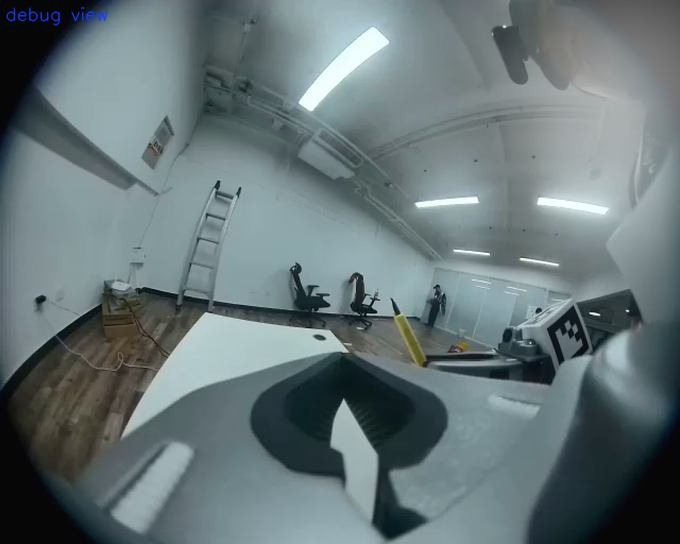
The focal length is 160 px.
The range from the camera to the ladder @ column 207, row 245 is 6.8 ft.
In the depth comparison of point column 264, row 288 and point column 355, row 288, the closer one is point column 264, row 288.
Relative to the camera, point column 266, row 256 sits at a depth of 8.7 ft.
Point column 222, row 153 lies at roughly 6.5 ft from the camera.
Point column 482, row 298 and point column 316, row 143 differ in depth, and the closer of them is point column 316, row 143.
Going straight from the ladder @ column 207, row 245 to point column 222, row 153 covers 5.3 ft.
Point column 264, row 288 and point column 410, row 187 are 12.4 ft apart.
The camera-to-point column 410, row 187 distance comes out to 10.8 ft.
